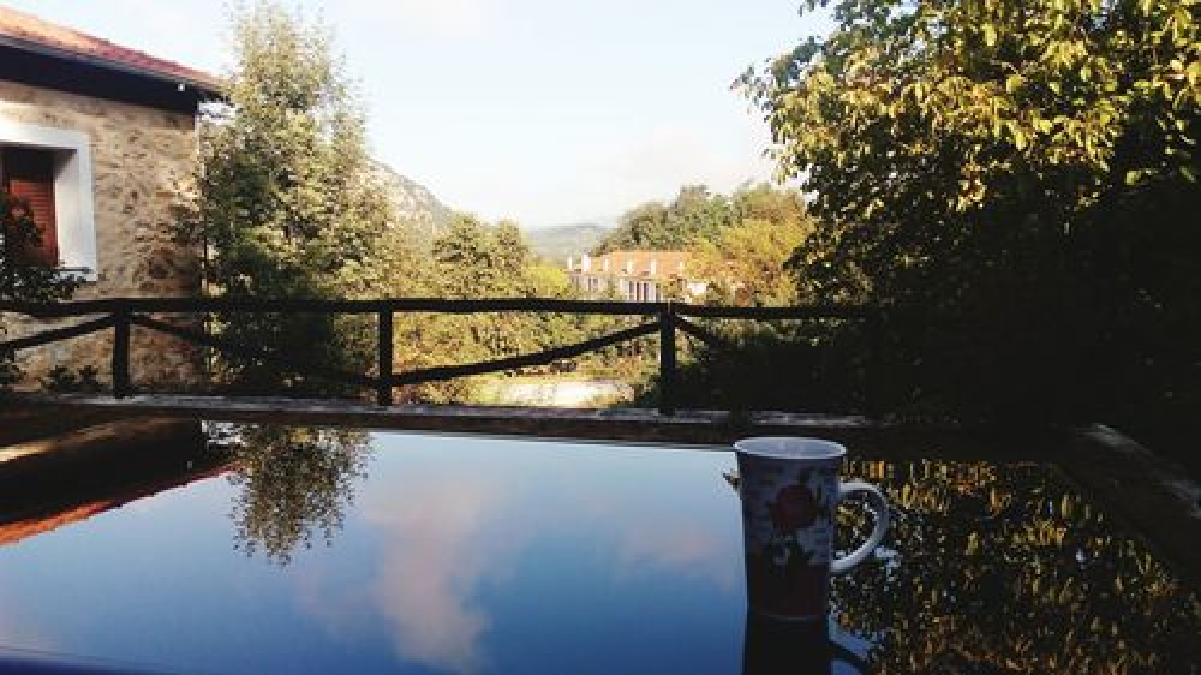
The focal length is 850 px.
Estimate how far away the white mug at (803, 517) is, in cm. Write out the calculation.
Edge pixels: (806, 436), (806, 621)
Real size ≈ 22.3 cm
Size in pixels = 621 - 436 = 185 px
Depth = focal length × real size / size in pixels = 850 × 22.3 / 185 = 102.5 cm
